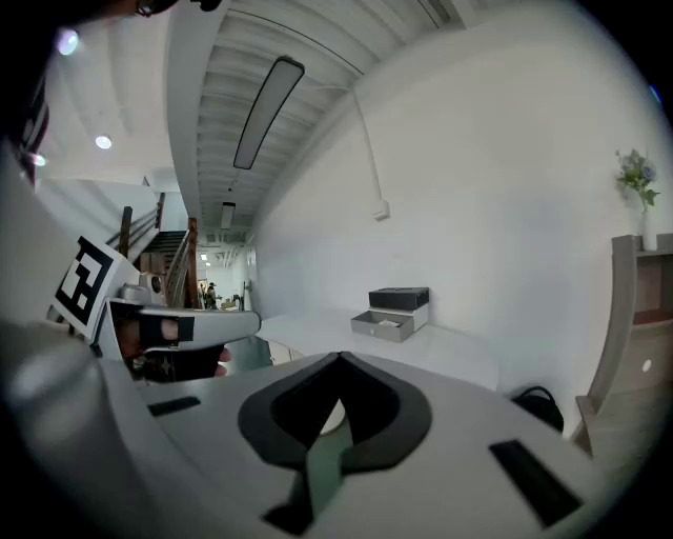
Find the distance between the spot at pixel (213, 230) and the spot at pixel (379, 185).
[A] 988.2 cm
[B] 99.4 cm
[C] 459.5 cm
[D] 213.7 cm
C
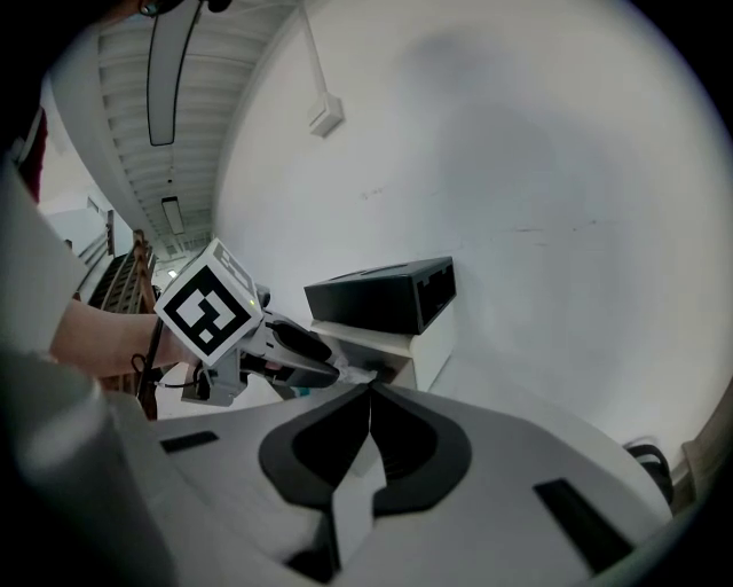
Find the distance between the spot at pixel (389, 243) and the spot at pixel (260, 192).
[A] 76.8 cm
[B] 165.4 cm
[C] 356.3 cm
A
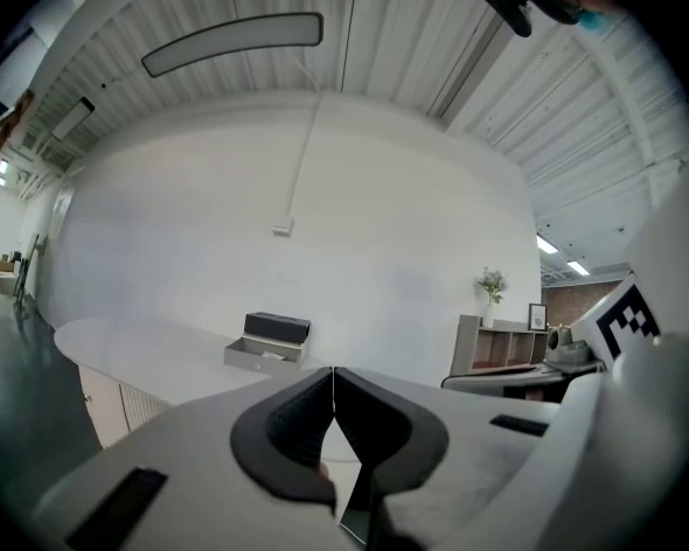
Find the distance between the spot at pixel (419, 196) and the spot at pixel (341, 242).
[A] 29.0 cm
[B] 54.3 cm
B
